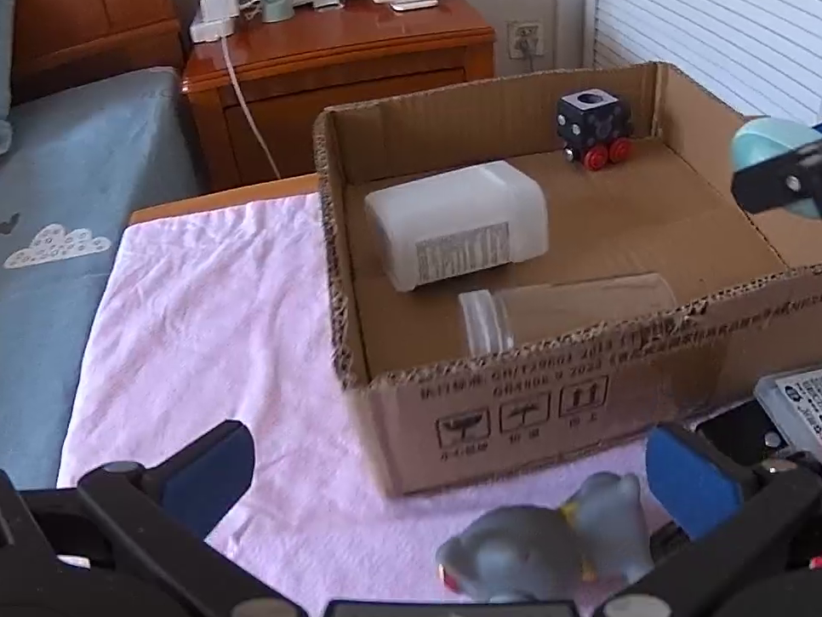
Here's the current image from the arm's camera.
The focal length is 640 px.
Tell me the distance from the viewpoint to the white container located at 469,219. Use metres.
about 0.313m
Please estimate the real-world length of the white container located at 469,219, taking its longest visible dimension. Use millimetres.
about 87mm
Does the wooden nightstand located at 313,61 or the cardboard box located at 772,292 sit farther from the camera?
the wooden nightstand
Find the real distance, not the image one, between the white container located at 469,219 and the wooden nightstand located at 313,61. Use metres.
about 0.652m
